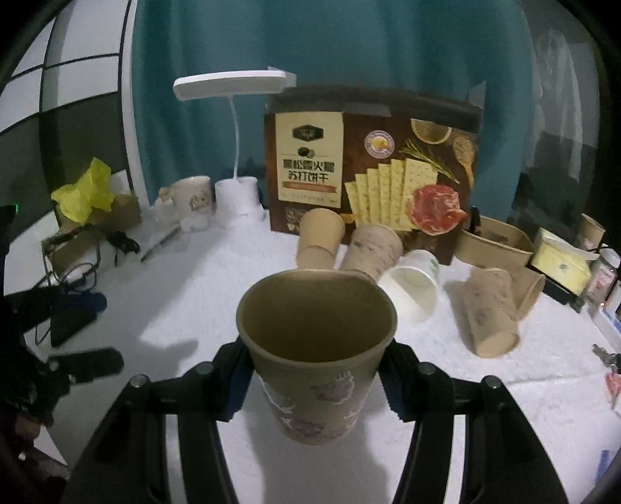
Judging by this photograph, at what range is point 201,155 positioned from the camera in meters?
0.541

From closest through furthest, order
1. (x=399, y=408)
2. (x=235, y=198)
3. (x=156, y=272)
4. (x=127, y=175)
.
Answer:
1. (x=399, y=408)
2. (x=156, y=272)
3. (x=235, y=198)
4. (x=127, y=175)

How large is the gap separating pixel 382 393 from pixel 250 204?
1.403ft

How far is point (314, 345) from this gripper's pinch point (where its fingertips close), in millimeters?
21

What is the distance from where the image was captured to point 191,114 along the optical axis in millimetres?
477

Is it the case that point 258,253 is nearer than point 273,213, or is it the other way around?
point 258,253

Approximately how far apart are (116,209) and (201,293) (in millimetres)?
373

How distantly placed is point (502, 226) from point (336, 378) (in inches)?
18.91

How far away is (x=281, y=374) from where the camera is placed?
7.7 cm

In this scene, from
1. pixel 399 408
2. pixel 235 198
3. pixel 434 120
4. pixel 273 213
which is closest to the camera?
pixel 399 408

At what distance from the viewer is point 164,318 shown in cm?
25.1

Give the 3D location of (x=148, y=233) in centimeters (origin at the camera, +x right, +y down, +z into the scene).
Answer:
(-36.0, -5.6, 42.5)

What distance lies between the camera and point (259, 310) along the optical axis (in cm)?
11.4

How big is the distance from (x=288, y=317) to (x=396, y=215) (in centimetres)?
27.0

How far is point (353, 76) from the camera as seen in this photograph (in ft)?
1.110

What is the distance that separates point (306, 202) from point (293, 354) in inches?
11.28

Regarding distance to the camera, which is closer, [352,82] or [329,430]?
[329,430]

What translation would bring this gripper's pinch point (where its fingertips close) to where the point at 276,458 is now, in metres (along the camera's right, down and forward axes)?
(-0.030, 0.119, 0.006)

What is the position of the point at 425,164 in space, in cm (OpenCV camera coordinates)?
(15.4, -13.1, 28.5)

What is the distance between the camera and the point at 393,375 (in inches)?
3.29

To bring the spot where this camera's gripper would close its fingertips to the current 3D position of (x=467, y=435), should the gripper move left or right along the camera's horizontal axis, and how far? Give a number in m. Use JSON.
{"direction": "right", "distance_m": 0.053}

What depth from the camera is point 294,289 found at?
0.129 m

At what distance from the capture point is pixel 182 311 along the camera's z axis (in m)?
0.264

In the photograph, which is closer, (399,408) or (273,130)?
(399,408)

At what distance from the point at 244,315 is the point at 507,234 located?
0.495 m

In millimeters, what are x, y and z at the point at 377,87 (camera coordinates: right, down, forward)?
(86, -235, 253)

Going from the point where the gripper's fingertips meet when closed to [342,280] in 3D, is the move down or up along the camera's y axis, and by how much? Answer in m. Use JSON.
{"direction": "up", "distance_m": 0.025}
